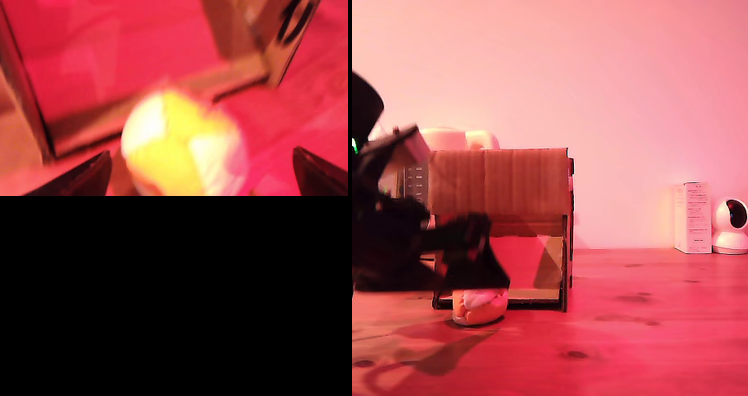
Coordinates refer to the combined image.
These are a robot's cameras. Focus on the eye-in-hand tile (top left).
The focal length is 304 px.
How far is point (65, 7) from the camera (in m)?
0.160
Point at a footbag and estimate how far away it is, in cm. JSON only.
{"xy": [184, 155], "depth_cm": 11.3}
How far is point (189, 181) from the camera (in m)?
0.112
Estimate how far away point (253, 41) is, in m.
0.199
